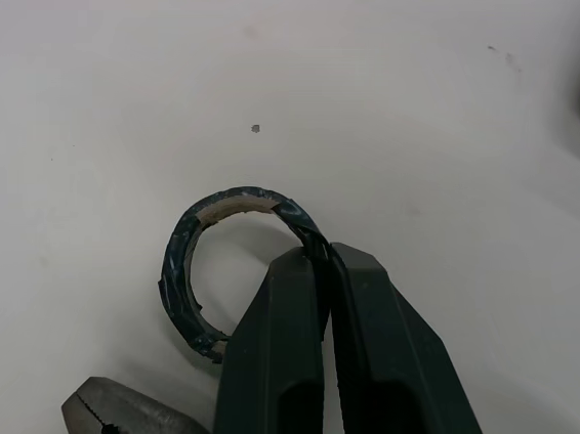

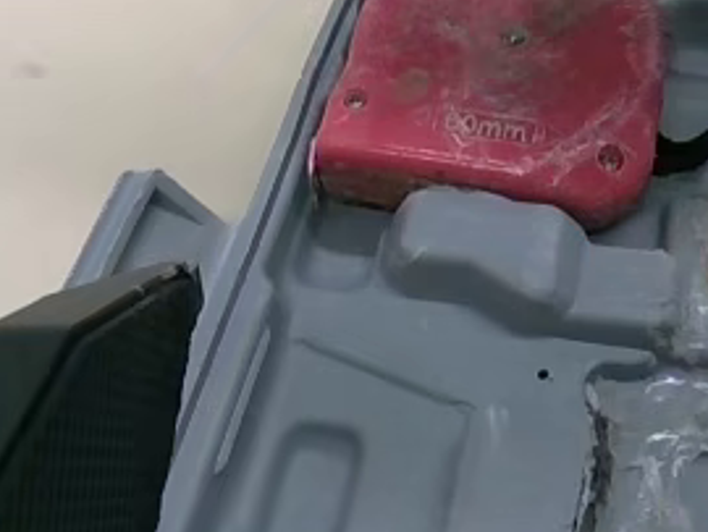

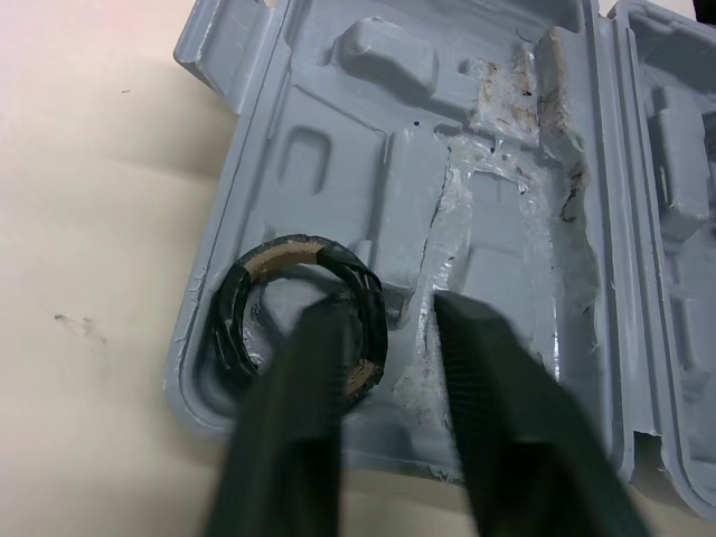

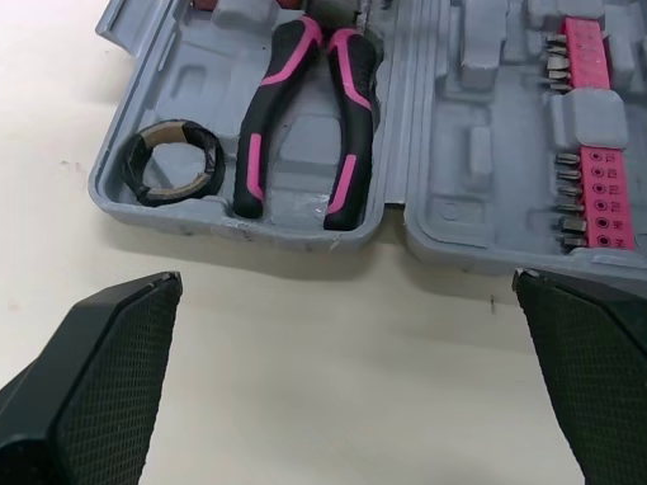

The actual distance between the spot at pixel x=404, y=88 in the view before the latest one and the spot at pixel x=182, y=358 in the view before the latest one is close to 11.3 cm.
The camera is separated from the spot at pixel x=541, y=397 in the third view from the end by 16.3 cm.
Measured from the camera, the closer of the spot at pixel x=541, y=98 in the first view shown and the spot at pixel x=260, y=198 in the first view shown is the spot at pixel x=260, y=198 in the first view shown.
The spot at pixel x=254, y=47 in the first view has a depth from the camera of 15.7 cm.
